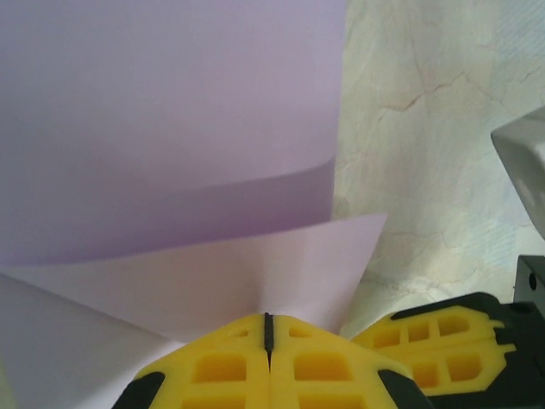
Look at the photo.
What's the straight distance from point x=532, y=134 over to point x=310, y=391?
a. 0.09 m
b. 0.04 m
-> a.
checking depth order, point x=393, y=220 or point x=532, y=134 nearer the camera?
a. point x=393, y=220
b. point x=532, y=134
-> b.
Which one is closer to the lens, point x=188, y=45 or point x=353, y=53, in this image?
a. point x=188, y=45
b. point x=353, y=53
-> a.
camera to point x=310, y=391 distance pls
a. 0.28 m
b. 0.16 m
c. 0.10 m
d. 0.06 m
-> d.
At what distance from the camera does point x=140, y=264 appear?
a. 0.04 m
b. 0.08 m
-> b.
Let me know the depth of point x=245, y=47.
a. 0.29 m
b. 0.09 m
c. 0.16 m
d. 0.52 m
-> b.
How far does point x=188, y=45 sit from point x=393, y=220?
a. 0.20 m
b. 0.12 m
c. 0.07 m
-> b.
